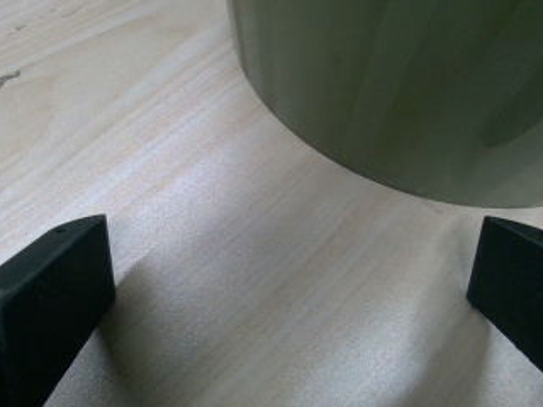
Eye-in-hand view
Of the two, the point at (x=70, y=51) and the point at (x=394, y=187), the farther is the point at (x=70, y=51).
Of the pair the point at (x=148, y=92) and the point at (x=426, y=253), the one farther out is the point at (x=148, y=92).
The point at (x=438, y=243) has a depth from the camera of 10.4 centimetres.
